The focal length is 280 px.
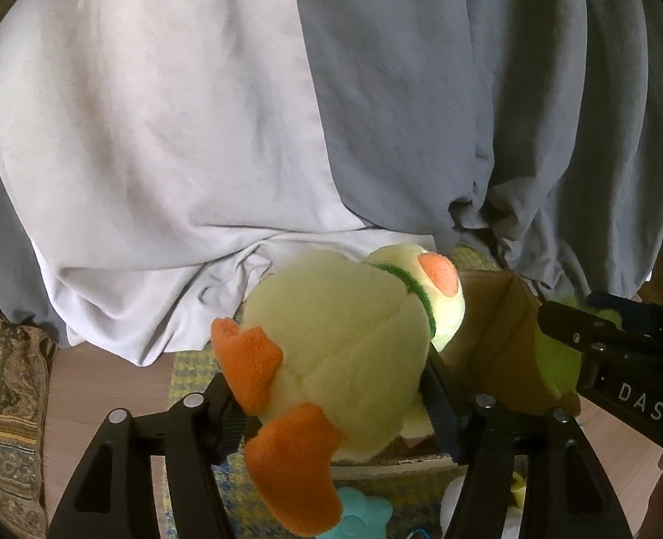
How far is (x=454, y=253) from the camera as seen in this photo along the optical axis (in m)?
0.475

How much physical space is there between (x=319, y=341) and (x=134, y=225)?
26.4cm

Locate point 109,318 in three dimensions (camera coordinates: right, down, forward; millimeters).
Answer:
(-290, 62, 279)

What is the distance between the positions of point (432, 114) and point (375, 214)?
180mm

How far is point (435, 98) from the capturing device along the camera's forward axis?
0.781 feet

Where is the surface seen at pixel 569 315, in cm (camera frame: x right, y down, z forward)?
(11.8, 2.2, 10.1)

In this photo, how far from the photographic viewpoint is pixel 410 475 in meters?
0.223

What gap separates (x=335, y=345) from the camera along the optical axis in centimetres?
7.8

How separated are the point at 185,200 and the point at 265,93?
5.93 inches

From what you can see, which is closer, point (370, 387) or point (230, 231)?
point (370, 387)

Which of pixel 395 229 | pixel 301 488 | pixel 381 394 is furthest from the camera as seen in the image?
pixel 395 229

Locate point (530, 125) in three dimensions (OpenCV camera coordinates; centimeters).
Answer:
(24.2, -17.7, 24.6)

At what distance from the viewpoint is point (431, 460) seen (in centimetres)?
12.2

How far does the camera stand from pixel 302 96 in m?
0.294

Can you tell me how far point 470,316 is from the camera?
26.1 centimetres

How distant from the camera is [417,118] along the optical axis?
0.263 m

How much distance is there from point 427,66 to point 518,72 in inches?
7.27

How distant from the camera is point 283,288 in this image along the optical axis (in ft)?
0.299

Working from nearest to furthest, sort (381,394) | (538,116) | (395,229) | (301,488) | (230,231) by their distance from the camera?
1. (301,488)
2. (381,394)
3. (538,116)
4. (230,231)
5. (395,229)

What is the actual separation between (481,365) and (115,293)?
1.516 ft

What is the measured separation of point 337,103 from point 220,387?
1.037 feet

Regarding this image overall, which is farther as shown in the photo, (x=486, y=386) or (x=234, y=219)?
(x=234, y=219)

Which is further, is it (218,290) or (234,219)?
(218,290)
